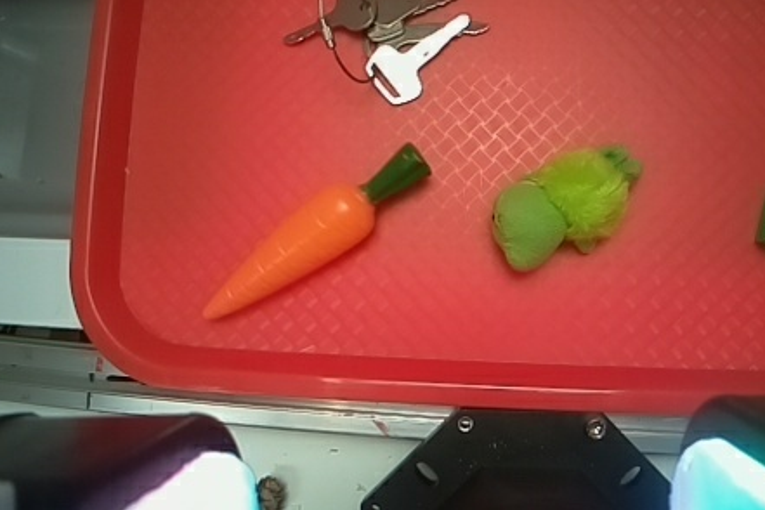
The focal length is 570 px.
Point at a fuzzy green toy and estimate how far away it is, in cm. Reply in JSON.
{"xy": [562, 203], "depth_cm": 25.5}
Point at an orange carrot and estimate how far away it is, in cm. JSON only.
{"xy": [311, 231], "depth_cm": 25.6}
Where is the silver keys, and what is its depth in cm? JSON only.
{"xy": [380, 26], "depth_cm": 27.9}
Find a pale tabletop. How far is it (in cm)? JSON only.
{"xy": [320, 465], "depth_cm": 27.0}
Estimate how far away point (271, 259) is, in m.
0.26
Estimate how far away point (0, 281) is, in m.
0.29
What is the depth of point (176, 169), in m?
0.28
